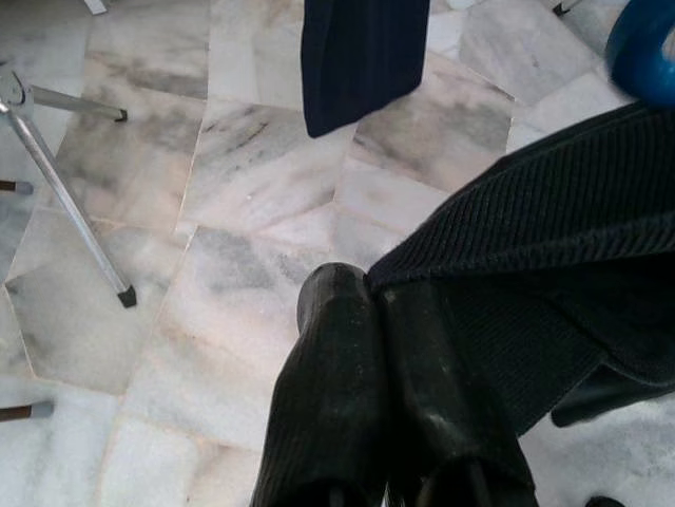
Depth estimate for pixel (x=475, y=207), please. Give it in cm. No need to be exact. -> Close to 8 cm.
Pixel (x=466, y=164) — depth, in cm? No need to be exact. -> That's 83 cm.
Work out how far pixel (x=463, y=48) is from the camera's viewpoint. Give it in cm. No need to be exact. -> It's 94 cm away.
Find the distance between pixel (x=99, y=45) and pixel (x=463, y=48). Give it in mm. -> Estimated: 840 mm.
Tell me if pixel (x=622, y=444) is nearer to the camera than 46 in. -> yes
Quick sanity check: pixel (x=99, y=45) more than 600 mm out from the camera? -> yes
